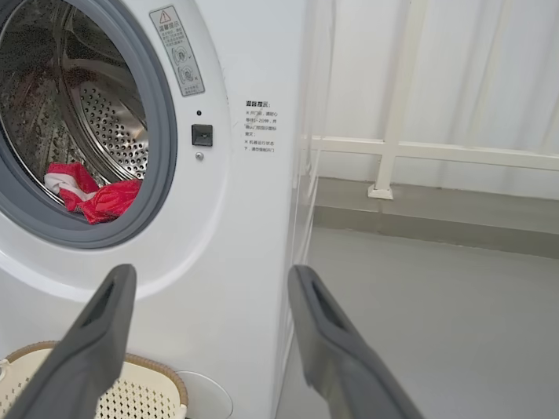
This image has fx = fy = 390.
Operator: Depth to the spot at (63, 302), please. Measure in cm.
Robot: 50.3 cm
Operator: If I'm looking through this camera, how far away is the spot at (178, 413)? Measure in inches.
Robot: 17.2 in
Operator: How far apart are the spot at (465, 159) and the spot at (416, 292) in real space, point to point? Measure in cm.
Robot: 43.4 cm
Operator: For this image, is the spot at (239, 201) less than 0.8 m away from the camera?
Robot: yep
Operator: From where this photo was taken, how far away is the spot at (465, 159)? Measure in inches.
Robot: 46.3 in
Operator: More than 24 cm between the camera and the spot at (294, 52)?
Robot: yep
